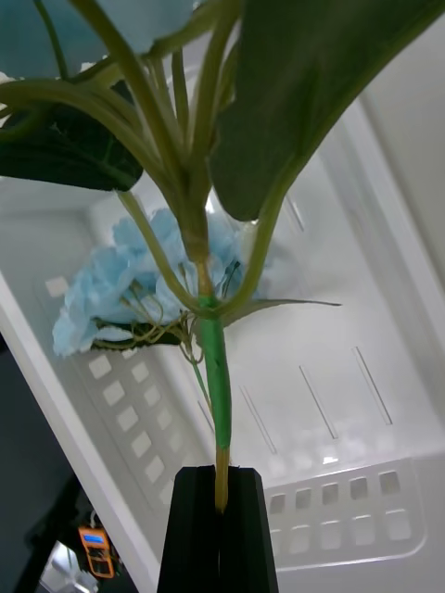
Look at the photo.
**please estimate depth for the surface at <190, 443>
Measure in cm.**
Roughly 35.7 cm

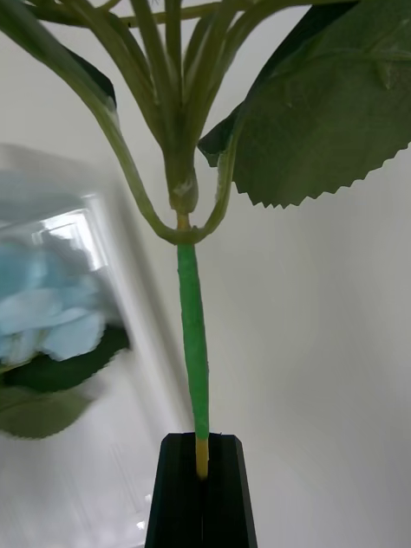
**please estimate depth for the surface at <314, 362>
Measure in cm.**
Roughly 32.1 cm

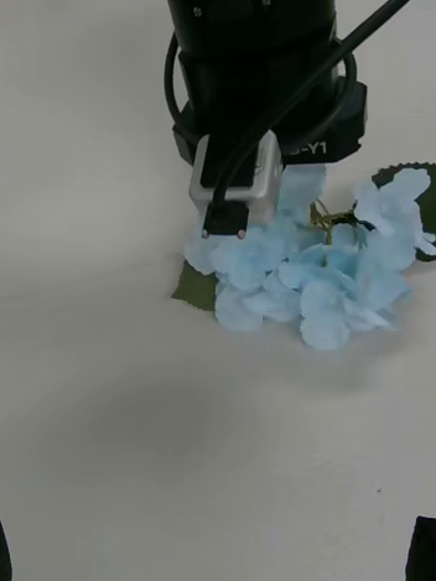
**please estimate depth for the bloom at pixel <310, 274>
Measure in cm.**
Roughly 32.3 cm

